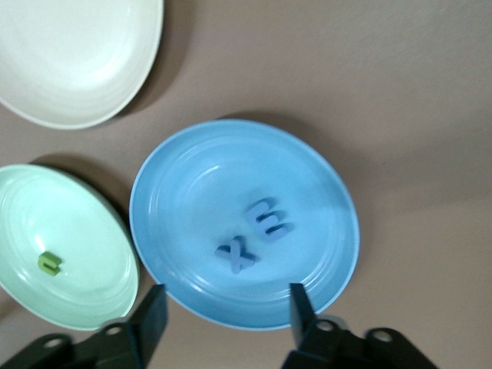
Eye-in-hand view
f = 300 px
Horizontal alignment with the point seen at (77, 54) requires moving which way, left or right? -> left
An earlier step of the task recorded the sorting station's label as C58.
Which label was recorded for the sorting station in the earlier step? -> C58
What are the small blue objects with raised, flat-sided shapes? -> Toy letters
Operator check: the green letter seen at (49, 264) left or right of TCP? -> left
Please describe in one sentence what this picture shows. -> Three round plates, coloured white, pale green and blue, rest on a beige surface with small letter shapes on two of them, while black gripper fingers appear at the bottom edge.
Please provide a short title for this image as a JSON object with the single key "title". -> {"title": "Letters Sorted on Coloured Plates"}
